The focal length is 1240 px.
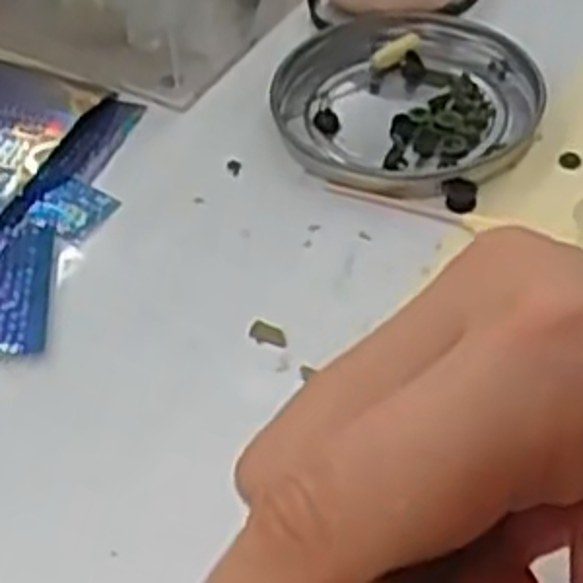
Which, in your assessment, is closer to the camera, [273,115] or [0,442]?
[0,442]

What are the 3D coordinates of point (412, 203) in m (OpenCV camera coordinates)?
(0.034, -0.025, 0.347)

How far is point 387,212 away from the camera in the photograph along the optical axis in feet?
1.13

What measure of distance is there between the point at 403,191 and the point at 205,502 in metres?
0.11

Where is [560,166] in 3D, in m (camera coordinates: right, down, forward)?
(0.078, -0.036, 0.359)

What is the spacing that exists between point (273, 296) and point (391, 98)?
0.09 metres

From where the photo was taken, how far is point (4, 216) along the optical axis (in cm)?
35.0

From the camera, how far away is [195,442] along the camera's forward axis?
0.962 ft

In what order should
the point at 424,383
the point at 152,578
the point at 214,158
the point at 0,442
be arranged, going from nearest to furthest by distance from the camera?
the point at 424,383 → the point at 152,578 → the point at 0,442 → the point at 214,158

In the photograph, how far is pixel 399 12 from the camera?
39.5cm

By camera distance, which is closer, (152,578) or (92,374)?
(152,578)

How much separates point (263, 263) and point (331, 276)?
19 millimetres

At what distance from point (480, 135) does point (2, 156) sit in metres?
0.14

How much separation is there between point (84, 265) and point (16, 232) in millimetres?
26

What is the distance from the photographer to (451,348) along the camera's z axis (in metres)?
0.17

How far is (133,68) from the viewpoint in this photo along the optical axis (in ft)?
1.26

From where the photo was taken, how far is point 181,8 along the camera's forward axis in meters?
0.37

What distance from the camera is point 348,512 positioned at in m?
0.15

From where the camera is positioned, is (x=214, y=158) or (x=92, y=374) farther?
(x=214, y=158)

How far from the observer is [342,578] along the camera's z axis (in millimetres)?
154

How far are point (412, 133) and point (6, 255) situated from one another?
123mm

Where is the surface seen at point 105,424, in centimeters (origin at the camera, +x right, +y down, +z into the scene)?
(-4.5, 3.2, 29.9)

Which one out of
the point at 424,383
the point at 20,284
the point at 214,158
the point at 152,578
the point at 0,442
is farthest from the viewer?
the point at 214,158
